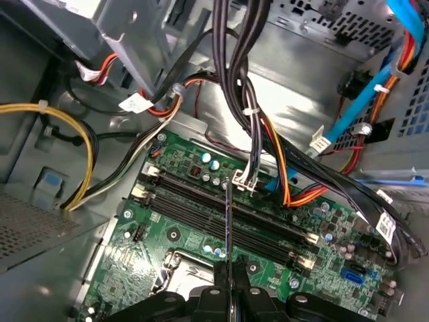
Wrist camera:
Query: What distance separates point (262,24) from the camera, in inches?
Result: 5.7 in
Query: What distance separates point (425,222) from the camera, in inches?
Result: 8.8 in
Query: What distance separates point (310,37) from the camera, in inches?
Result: 10.2 in
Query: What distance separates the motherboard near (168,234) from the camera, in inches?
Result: 9.1 in
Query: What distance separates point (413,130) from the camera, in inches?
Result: 5.7 in
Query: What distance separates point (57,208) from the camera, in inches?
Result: 8.4 in
